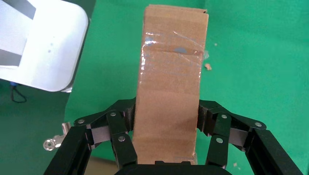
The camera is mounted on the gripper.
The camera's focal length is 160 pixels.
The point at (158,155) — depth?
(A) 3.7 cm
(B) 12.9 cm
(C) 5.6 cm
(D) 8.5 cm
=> (B) 12.9 cm
